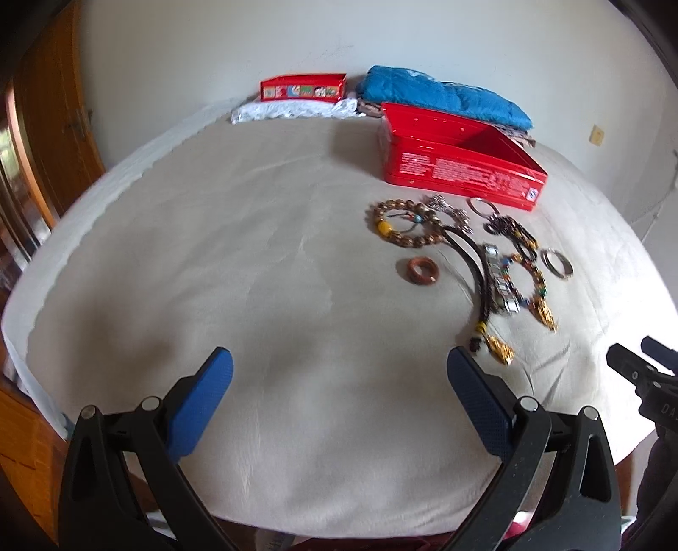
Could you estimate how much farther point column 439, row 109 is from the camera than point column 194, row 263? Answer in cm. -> 28.4 centimetres
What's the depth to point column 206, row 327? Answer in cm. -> 18.1 centimetres
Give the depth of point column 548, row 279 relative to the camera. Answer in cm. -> 22.8 centimetres
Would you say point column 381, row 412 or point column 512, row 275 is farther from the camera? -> Point column 512, row 275
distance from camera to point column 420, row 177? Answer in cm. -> 31.2 centimetres
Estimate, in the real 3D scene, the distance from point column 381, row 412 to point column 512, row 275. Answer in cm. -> 19.4 centimetres
